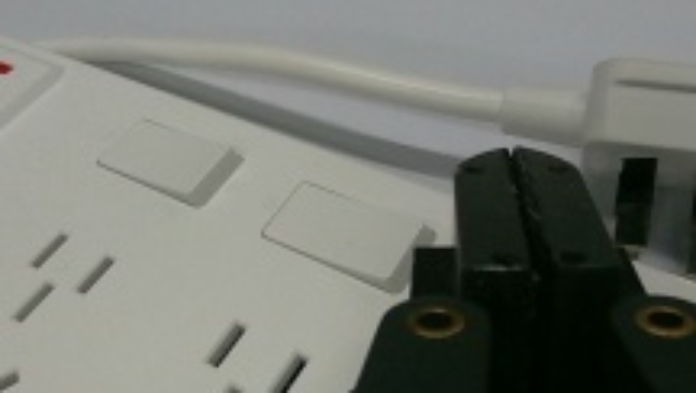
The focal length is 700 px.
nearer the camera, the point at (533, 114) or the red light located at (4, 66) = The point at (533, 114).
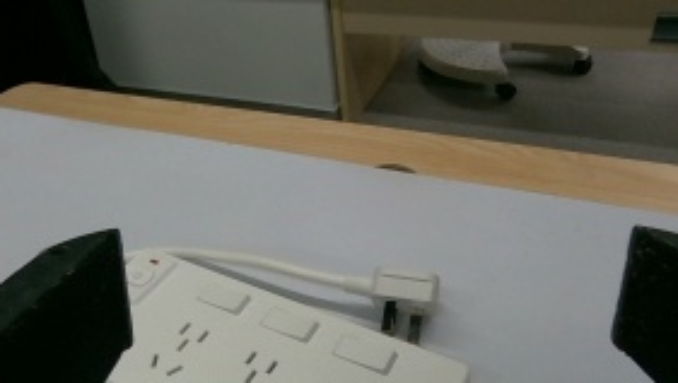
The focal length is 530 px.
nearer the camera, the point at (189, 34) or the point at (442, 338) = The point at (442, 338).
